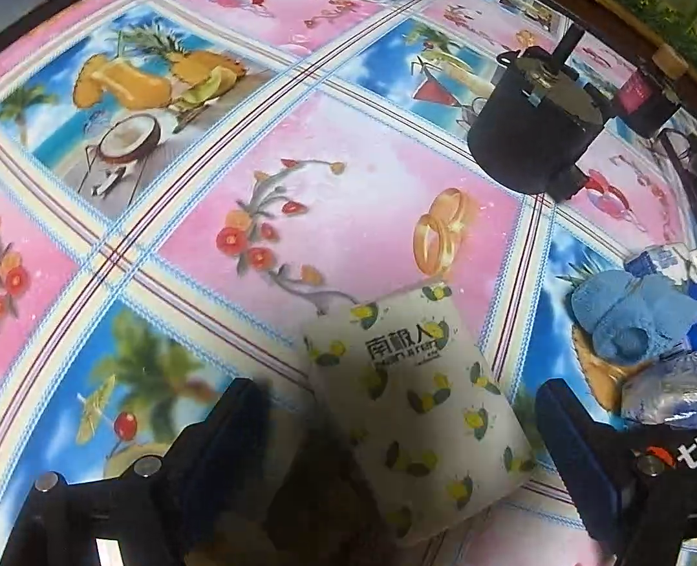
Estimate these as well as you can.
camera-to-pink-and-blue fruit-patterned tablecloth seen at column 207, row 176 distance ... 0.160 metres
